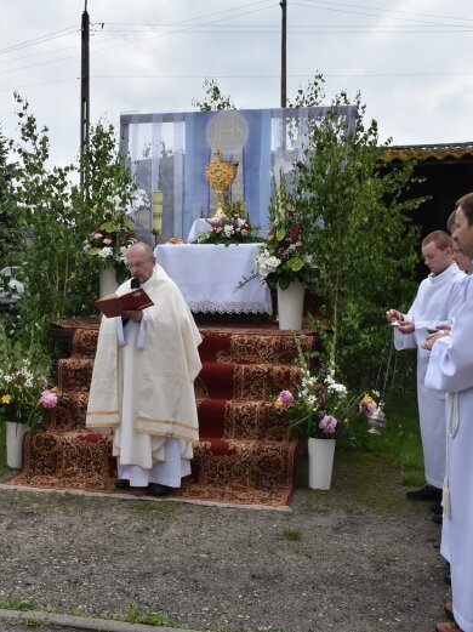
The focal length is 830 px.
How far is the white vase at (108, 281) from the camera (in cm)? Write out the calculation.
Edges: (108, 265), (108, 295)
Real size ≈ 32.4 cm
Size in the image = 295 - 265 = 30 px
Depth = focal length × real size / size in the image = 830 × 32.4 / 30 = 896.4 cm
